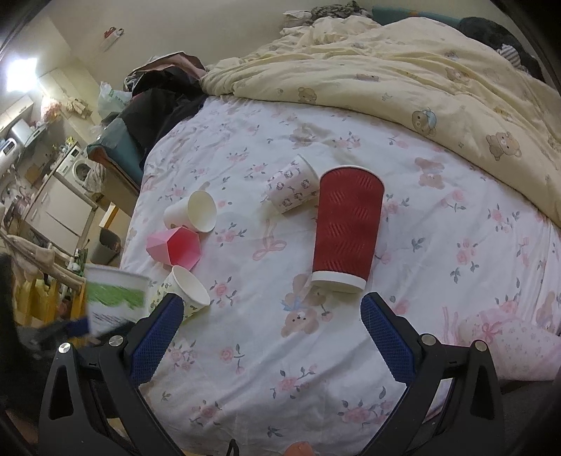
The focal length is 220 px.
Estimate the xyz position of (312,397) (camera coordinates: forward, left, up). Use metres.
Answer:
(0.169, -0.041, -0.165)

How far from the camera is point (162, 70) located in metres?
0.808

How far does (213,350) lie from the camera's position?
242 millimetres

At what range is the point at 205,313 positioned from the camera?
280 mm

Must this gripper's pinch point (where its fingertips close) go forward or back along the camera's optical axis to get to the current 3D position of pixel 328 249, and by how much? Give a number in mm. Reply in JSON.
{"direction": "forward", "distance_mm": 90}

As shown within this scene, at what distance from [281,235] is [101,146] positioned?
23.07 inches

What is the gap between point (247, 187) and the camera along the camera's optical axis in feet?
1.281

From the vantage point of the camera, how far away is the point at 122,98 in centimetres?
82.7

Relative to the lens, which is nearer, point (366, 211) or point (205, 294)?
point (366, 211)

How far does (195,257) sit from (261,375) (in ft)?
0.685

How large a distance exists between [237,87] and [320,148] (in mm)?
470

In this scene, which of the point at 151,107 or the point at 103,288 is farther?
the point at 151,107

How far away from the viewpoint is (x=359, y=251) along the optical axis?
0.204 metres

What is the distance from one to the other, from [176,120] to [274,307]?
0.889 m

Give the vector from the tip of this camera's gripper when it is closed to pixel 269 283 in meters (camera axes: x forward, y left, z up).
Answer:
(0.144, 0.004, -0.028)

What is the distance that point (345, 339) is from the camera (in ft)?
0.639

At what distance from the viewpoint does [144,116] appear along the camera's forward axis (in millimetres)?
651

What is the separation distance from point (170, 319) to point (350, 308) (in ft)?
0.616

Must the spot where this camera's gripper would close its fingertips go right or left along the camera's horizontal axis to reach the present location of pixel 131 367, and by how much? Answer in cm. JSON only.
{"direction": "left", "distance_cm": 5.4}

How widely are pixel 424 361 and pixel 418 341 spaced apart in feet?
0.040

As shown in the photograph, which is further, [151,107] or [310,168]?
[151,107]

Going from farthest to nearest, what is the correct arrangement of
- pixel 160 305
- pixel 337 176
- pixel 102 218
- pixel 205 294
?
1. pixel 102 218
2. pixel 205 294
3. pixel 337 176
4. pixel 160 305

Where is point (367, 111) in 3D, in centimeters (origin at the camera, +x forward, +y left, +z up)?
(35.3, -19.4, 24.6)

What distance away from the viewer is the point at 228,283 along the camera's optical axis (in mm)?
297

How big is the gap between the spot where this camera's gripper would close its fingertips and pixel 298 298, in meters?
0.128

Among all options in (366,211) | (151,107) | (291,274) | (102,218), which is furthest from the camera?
(102,218)

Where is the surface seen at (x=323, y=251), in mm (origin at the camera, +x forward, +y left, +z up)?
(224, -54, -19)
